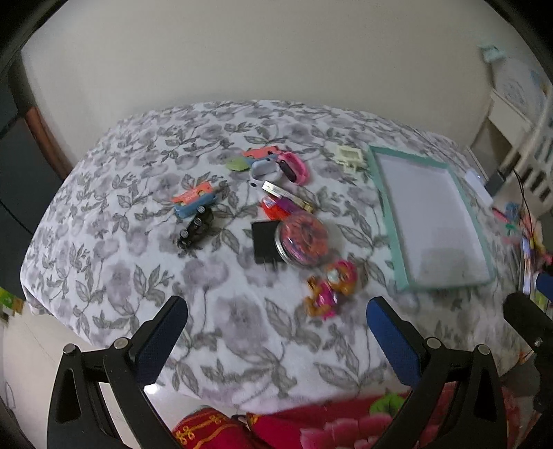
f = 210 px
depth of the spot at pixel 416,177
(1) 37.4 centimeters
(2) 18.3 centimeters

(1) 37.4 centimeters

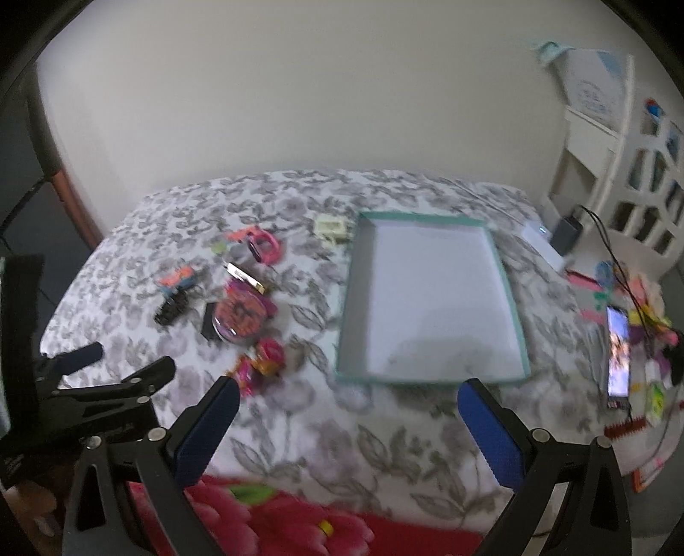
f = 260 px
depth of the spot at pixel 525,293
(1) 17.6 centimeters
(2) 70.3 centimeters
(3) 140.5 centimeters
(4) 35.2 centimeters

(4) 35.2 centimeters

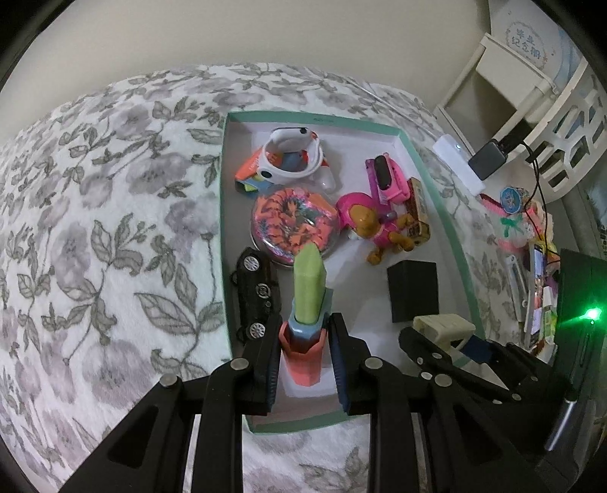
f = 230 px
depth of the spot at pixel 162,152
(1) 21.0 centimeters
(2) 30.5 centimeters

(1) 21.0 centimeters

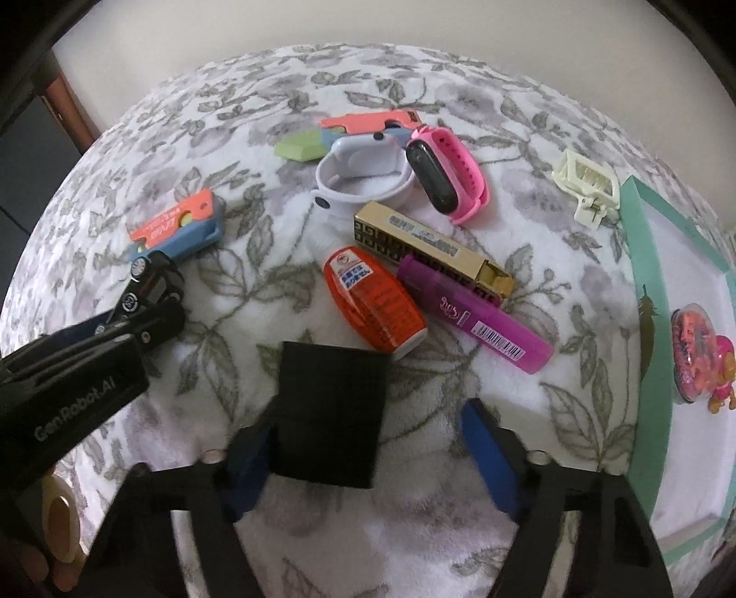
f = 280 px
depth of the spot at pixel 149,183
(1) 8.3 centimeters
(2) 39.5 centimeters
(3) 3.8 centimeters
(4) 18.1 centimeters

(4) 18.1 centimeters

